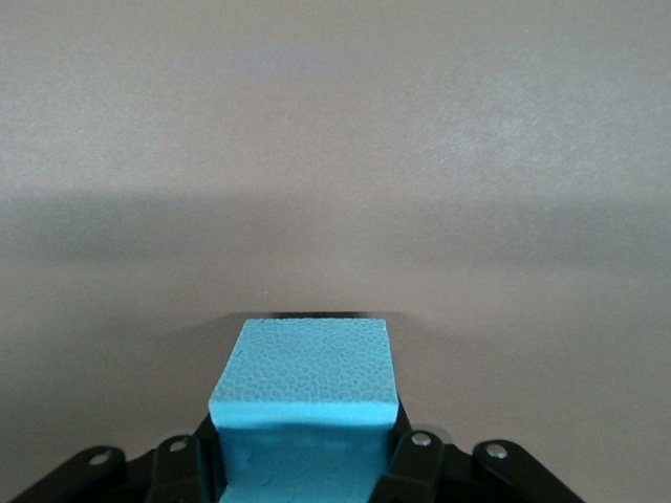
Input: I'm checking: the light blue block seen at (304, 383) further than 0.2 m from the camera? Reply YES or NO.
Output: NO
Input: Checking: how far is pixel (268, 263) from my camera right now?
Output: around 0.182 m
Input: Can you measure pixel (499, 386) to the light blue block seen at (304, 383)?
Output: around 0.113 m
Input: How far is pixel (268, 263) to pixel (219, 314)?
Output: around 0.033 m
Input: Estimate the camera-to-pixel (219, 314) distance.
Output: around 0.186 m
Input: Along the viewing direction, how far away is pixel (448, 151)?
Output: around 0.176 m
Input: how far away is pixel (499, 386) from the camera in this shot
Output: around 0.194 m
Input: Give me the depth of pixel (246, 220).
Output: around 0.179 m
